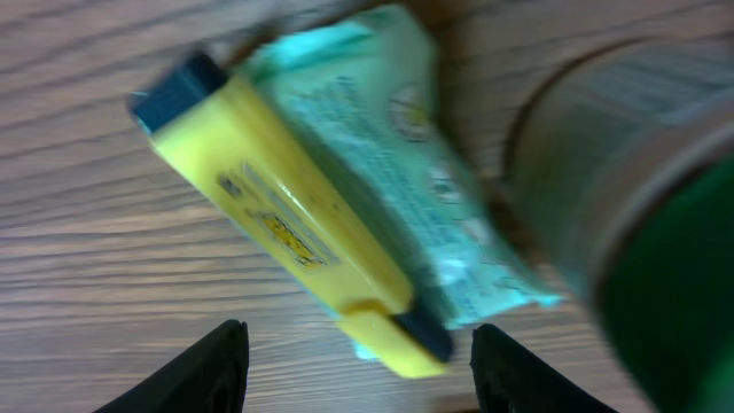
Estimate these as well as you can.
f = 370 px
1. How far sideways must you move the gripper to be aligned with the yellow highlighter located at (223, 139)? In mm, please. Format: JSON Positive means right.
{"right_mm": -31}
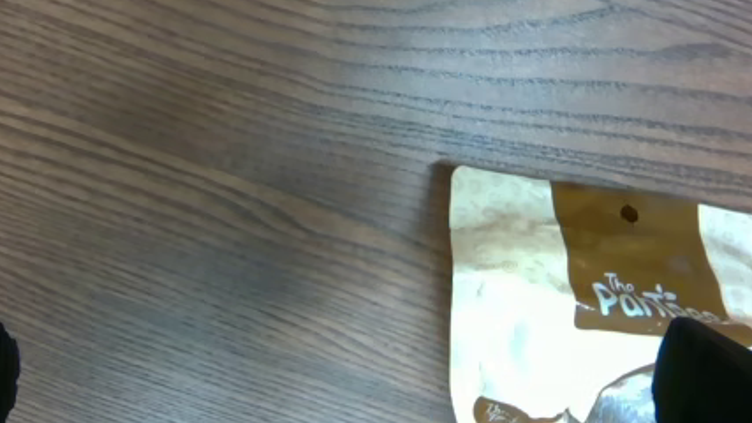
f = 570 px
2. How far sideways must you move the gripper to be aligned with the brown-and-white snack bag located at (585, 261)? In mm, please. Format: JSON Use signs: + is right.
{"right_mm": 113}
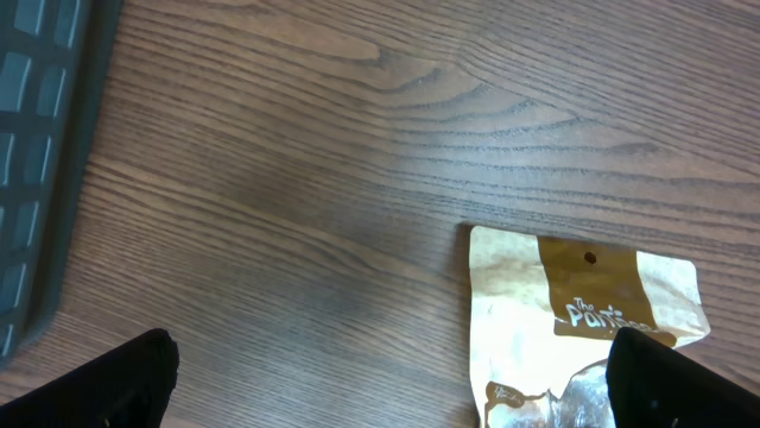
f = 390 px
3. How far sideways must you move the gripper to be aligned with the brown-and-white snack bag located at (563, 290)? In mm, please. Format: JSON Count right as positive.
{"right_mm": 115}
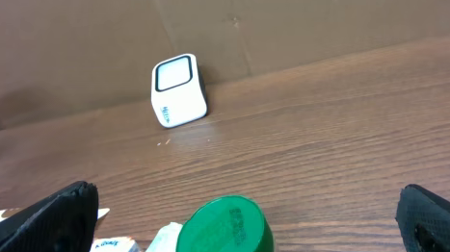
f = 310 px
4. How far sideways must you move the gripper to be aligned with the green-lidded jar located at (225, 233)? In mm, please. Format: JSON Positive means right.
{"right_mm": -17}
